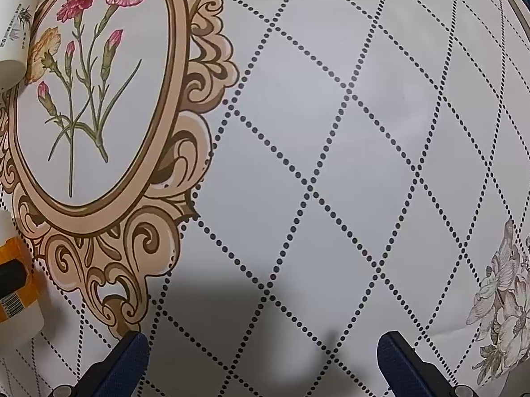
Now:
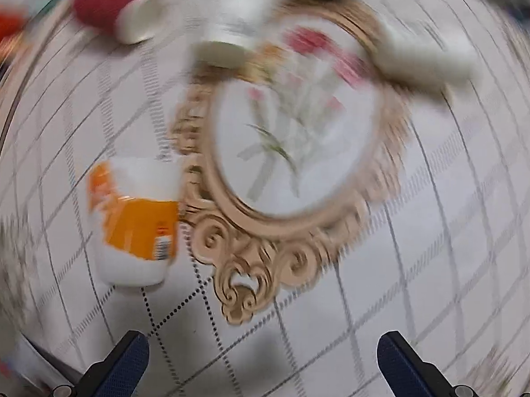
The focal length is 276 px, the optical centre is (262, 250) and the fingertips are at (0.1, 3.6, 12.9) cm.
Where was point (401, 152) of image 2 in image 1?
[218, 28]
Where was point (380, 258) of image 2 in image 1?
[252, 168]
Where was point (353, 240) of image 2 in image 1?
[201, 170]
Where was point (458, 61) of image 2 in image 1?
out of view
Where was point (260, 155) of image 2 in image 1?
[61, 144]
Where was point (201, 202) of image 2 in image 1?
[39, 229]
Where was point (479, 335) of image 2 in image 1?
[476, 215]
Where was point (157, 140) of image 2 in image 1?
out of view
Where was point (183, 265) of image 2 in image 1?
[59, 300]
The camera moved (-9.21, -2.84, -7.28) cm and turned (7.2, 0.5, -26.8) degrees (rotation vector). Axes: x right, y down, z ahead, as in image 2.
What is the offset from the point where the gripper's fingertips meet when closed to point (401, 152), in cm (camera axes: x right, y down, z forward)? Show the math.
Match in image 1: (218, 28)
Lens distortion: too large to triangulate
Depth ~ 21.2 cm
Right of the camera ~ 12.4 cm
Down from the camera ~ -8.7 cm
Offset = (right, down, depth) - fingertips = (12.4, -8.7, 21.2) - (0.1, 3.6, 12.9) = (12.3, -12.3, 8.3) cm
Is that point where the fingertips would close? no
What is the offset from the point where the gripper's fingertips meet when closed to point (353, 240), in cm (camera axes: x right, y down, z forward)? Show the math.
Match in image 1: (201, 170)
Lens distortion: small
With the camera's turn undone = (201, 170) rotated by (-7.2, -0.5, 26.8) degrees = (234, 187)
Shift in x = 234 - 353 = -119 px
Pixels from centre = 234 - 262 = -28 px
Depth = (focal length * move right - pixels from centre * move ahead) / shift = (276 * (-9.21) - (-28) * (-7.28)) / (-119) = (-2541.96 - 203.84) / (-119) = -2745.8 / (-119) = 23.1 cm
Right of the camera ~ 7.9 cm
Down from the camera ~ -0.9 cm
Offset = (right, down, depth) - fingertips = (7.9, -0.9, 23.1) - (0.1, 3.6, 12.9) = (7.8, -4.5, 10.2) cm
Is that point where the fingertips would close? no
